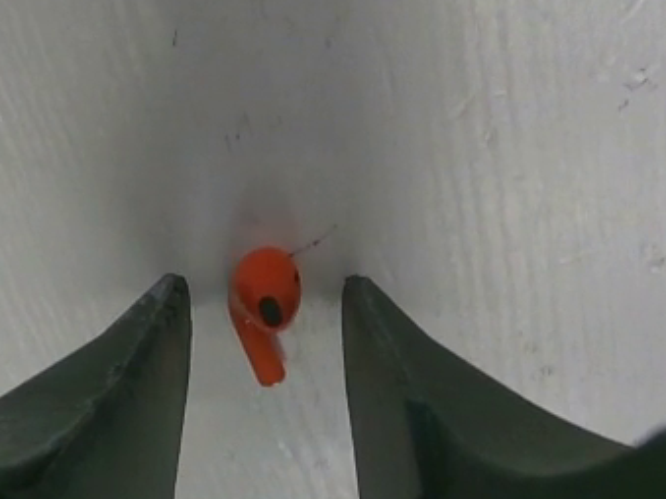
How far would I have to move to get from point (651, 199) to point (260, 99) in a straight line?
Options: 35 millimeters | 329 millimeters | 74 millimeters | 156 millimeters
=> 74 millimeters
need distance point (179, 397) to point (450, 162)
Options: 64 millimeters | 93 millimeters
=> 64 millimeters
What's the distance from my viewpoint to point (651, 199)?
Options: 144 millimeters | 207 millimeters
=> 144 millimeters
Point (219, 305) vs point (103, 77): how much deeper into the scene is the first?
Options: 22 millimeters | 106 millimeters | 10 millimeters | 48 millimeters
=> 22 millimeters
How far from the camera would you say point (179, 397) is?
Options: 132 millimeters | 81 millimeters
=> 132 millimeters
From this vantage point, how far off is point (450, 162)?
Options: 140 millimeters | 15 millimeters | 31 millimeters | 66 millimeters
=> 140 millimeters
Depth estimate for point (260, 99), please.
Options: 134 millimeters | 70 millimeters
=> 134 millimeters
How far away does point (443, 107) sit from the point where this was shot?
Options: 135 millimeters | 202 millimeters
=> 135 millimeters
